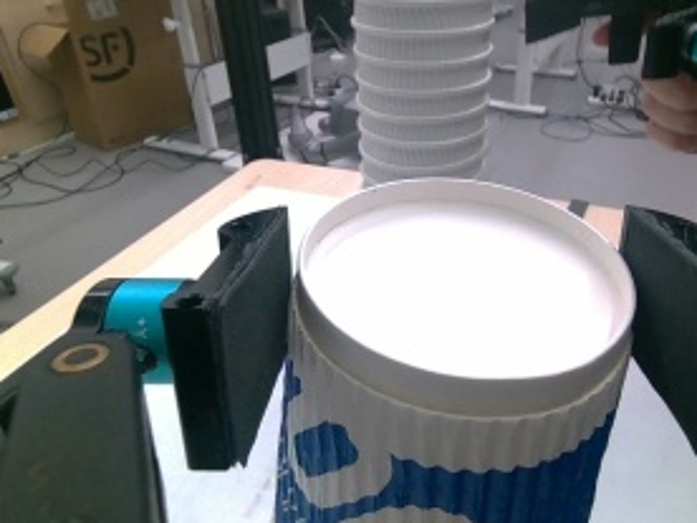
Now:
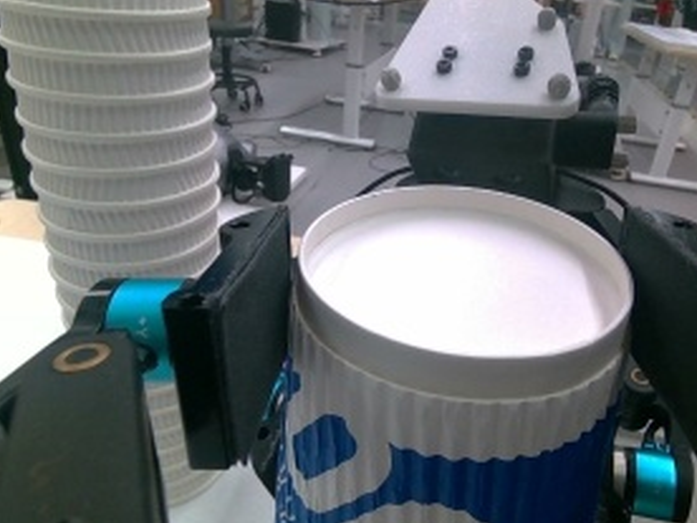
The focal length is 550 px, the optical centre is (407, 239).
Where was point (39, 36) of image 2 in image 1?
[377, 20]
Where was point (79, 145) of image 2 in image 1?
[394, 99]
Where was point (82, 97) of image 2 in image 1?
[401, 63]
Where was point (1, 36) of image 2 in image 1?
[346, 24]
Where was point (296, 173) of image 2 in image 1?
hidden
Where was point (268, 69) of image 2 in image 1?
hidden
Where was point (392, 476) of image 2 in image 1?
moved
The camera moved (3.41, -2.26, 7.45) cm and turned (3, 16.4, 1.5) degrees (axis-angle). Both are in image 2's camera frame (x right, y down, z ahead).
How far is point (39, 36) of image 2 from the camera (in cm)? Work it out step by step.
In image 1: (377, 20)
Lens distortion: small
With the camera's turn undone = (377, 20) rotated by (-3, -16.4, -1.5) degrees = (209, 44)
Parallax in x = 209 − 39 = 170 px
Pixels from centre = 209 − 407 = -198 px
Depth = (focal length × move right − pixels from centre × move ahead) / parallax = (550 × 3.41 − (-198) × 7.45) / 170 = (1875.5 − (-1475.1)) / 170 = 3350.6 / 170 = 19.7 cm
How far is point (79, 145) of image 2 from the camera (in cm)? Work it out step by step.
In image 1: (394, 99)
Lens distortion: small
With the camera's turn undone = (394, 99) rotated by (-3, -16.4, -1.5) degrees = (229, 126)
Parallax in x = 229 − 79 = 150 px
Pixels from centre = 229 − 407 = -178 px
Depth = (focal length × move right − pixels from centre × move ahead) / parallax = (550 × 3.41 − (-178) × 7.45) / 150 = (1875.5 − (-1326.1)) / 150 = 3201.6 / 150 = 21.3 cm
